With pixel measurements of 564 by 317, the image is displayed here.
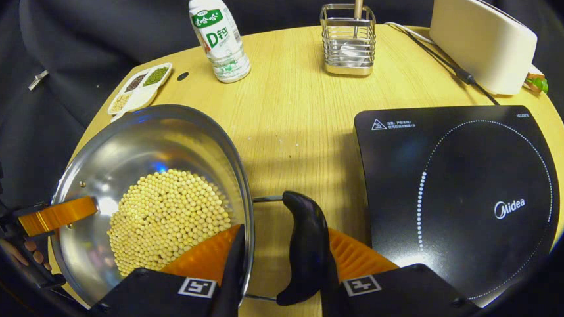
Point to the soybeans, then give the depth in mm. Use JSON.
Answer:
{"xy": [163, 216], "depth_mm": 196}

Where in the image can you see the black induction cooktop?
[459,195]

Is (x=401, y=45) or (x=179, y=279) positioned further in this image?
(x=401, y=45)

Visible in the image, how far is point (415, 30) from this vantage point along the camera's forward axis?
0.341 meters

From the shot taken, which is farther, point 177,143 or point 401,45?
point 401,45

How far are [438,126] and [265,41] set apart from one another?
1.352 feet

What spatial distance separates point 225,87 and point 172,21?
0.397 m

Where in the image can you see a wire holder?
(348, 42)

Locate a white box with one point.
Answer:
[483,48]

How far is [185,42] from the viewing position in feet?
1.675

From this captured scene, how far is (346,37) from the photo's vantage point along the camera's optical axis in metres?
0.238

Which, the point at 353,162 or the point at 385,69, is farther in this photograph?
the point at 385,69

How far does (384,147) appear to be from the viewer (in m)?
0.162

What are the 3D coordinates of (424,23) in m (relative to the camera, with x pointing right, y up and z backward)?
(0.498, 0.498, -0.442)

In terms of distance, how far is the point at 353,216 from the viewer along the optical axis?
0.188 m

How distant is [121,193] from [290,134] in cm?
24.0

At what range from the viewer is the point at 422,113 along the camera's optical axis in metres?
0.170

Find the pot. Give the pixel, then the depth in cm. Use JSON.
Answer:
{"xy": [144, 144], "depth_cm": 21.2}

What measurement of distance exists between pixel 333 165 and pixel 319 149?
0.093 feet

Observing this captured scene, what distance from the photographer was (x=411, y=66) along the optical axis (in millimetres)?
281

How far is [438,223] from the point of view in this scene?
0.386 ft

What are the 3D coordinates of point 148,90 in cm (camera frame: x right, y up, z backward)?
(-28.6, 15.7, -35.9)

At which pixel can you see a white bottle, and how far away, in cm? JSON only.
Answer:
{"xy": [217, 32], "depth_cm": 24.3}
